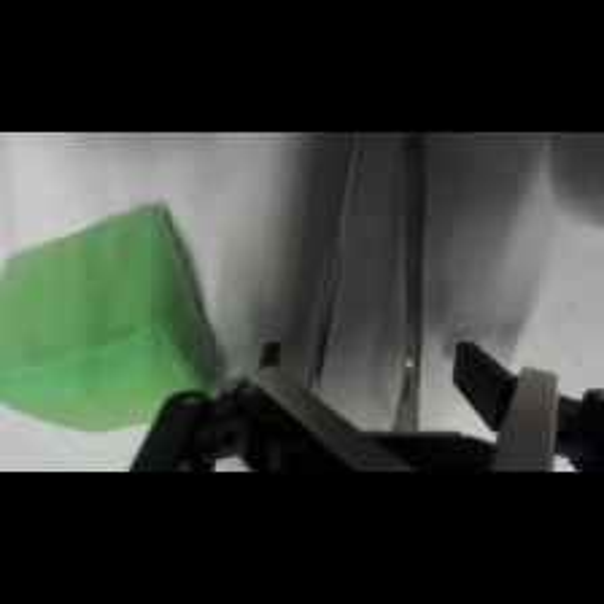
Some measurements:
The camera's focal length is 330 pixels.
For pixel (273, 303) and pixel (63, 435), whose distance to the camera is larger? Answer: Pixel (63, 435)
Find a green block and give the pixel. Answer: (101, 324)
